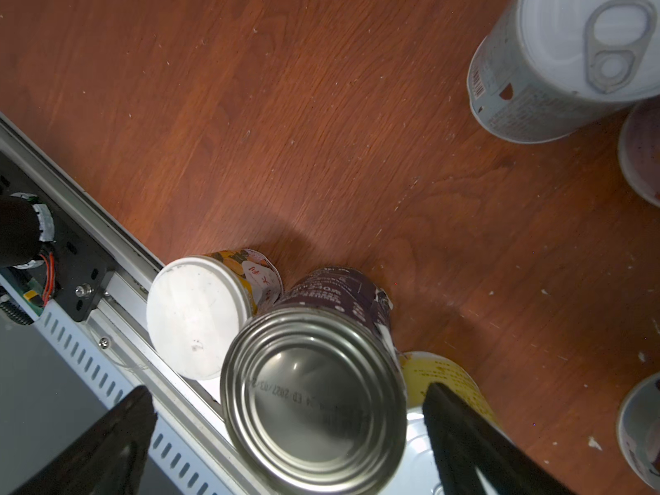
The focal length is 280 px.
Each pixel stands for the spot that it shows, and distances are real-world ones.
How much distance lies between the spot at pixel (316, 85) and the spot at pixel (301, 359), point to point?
~18.2 centimeters
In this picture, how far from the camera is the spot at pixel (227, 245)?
The camera is 22.1 centimeters from the spot at pixel (227, 245).
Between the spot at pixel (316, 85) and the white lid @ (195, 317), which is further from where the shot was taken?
The spot at pixel (316, 85), I'd say.
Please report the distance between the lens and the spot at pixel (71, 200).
That's 23.7 centimeters.
